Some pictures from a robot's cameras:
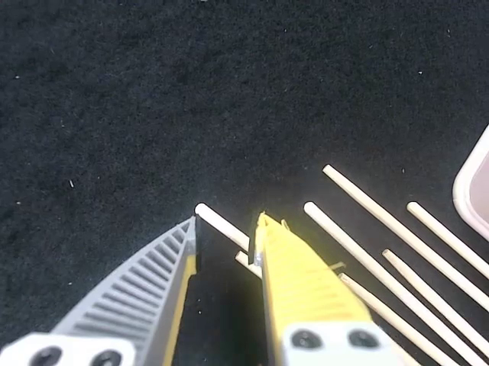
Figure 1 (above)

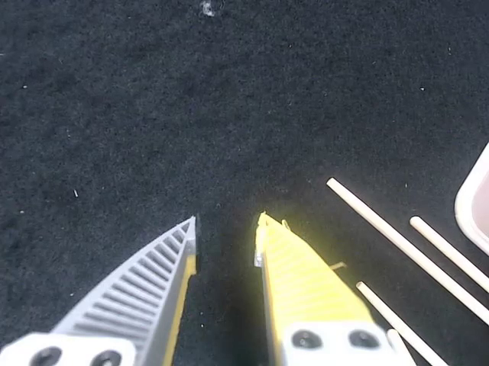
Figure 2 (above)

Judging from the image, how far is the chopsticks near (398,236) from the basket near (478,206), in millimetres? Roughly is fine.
50 millimetres

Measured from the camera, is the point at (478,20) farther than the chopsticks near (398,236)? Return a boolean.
True

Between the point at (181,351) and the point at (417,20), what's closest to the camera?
The point at (181,351)

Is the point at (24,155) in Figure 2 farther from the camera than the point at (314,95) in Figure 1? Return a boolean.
False

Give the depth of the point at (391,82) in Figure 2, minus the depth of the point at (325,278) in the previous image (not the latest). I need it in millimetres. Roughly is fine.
99 millimetres

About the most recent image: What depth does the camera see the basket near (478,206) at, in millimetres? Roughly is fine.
184 millimetres

